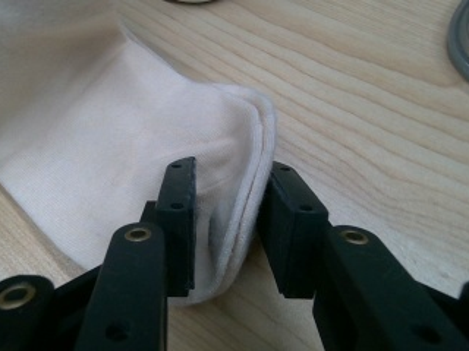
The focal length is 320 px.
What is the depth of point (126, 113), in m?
0.117
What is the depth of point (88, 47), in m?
0.113
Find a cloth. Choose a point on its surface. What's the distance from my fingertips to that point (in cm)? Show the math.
Where the fingertips would meet: pixel (226, 193), depth ~ 11.2 cm
Cloth: pixel (30, 87), depth ~ 10.4 cm
Forward = object depth - fingertip depth = 10.4 - 11.2 = -0.8 cm
Right of the fingertips ~ -6.5 cm
Down from the fingertips ~ -3.5 cm
Straight-line distance = sqrt(forward**2 + right**2 + down**2) = sqrt((-0.8)**2 + (-6.5)**2 + (-3.5)**2) = 7.4 cm
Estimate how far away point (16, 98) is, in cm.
10.3
